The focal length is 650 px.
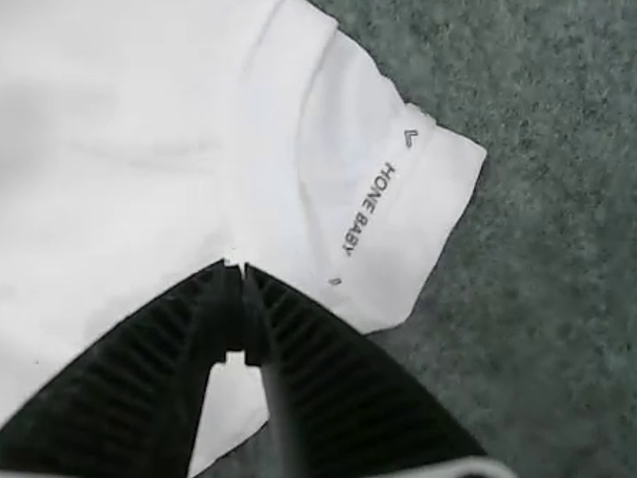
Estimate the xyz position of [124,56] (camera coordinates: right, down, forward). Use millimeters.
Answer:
(-58, -54, 188)

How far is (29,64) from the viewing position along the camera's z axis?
0.600 feet

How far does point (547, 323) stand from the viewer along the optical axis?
23.2cm

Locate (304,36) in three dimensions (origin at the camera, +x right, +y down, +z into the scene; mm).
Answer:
(-4, -63, 197)

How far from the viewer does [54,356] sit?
0.656ft

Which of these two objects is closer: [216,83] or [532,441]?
[216,83]

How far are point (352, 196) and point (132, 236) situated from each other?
2.78 inches

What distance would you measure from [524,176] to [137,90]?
12.9 centimetres

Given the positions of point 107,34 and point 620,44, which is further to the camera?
point 620,44

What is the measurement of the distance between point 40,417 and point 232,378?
12.1 cm

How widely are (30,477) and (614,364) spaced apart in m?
0.214

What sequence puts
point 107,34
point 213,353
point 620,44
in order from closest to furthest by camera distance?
point 213,353
point 107,34
point 620,44

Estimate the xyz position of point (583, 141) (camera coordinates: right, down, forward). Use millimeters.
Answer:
(89, -33, 222)

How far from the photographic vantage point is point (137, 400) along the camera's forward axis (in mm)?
95

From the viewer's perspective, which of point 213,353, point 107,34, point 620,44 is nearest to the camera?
point 213,353

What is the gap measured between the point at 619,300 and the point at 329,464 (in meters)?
0.182

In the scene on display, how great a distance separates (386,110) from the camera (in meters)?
0.206

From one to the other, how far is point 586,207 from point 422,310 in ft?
0.218

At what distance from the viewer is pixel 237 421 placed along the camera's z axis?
0.213 meters

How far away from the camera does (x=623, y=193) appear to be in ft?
0.752

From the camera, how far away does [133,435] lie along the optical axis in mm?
89

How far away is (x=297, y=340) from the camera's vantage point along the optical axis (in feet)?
0.370

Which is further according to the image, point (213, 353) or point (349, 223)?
point (349, 223)
